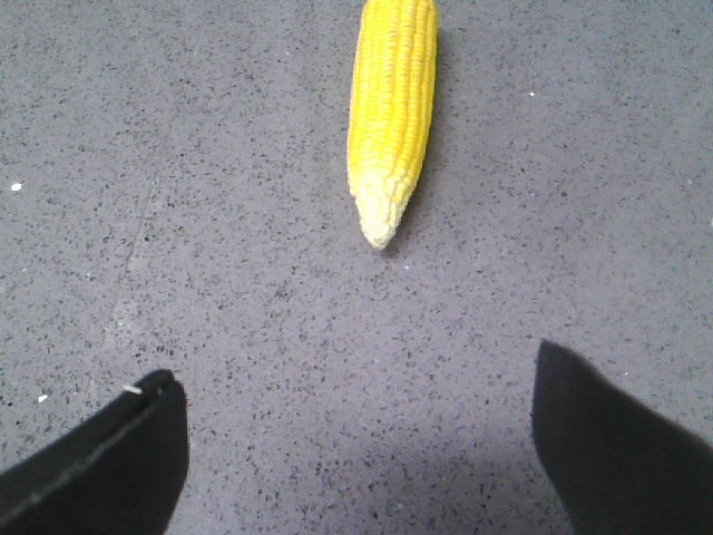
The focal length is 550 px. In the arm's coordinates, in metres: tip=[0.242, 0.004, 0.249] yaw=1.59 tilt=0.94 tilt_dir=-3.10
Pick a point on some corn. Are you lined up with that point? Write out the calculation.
Corn: at (394, 61)
Going straight down, the gripper lands at: (377, 510)
Error right in the picture ≈ 0.017 m
Error up in the picture ≈ 0.222 m
Picture right, in the arm's axes = (cos(yaw), sin(yaw)) = (cos(1.59), sin(1.59)) = (-0.019, 1.000)
Picture up, in the arm's axes = (-sin(yaw), cos(yaw)) = (-1.000, -0.019)
Move = error right × picture right + error up × picture up = 0.017 × (-0.019, 1.000) + 0.222 × (-1.000, -0.019) = (-0.222, 0.013) m
Goal = tip + move = (0.242, 0.004) + (-0.222, 0.013) = (0.020, 0.017) m
Distance to move = √((-0.222)² + 0.013²) = 0.222 m
Lined up (within 0.02 m)? 0.222 ≥ 0.02, so no
